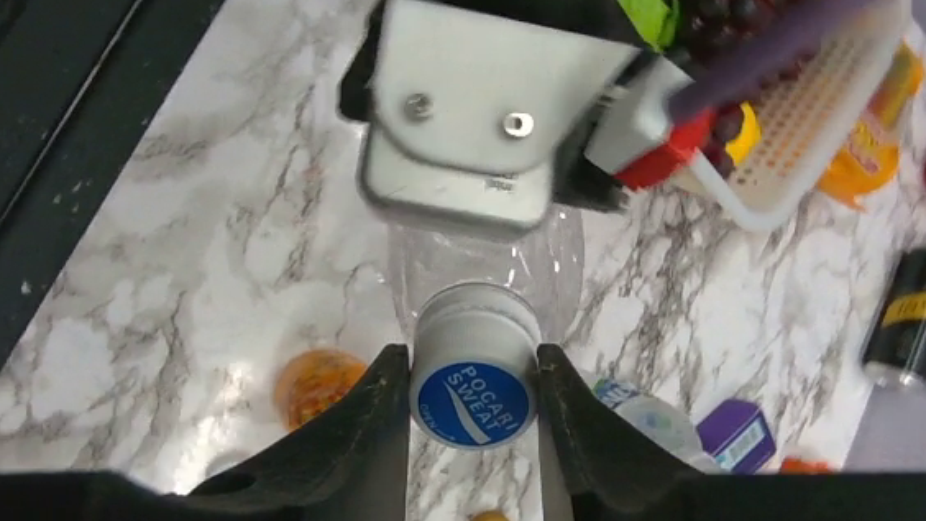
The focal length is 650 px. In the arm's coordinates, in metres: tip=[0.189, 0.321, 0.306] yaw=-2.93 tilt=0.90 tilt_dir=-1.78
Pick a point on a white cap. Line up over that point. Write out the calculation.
White cap: at (475, 329)
Spot straight below the gripper: (477, 359)
Offset right in the picture ≈ -0.002 m
Offset up in the picture ≈ 0.008 m
Picture right, in the arm's axes = (cos(yaw), sin(yaw)) = (cos(-2.93), sin(-2.93)) = (-0.978, -0.210)
Picture up, in the arm's axes = (-sin(yaw), cos(yaw)) = (0.210, -0.978)
Move = offset right × picture right + offset up × picture up = -0.002 × (-0.978, -0.210) + 0.008 × (0.210, -0.978) = (0.004, -0.007) m
Goal = tip + move = (0.189, 0.321) + (0.004, -0.007) = (0.193, 0.314) m
Length of the move = √(0.004² + (-0.007)²) = 0.008 m
Already lined up (within 0.02 m)? 0.008 < 0.02, so yes
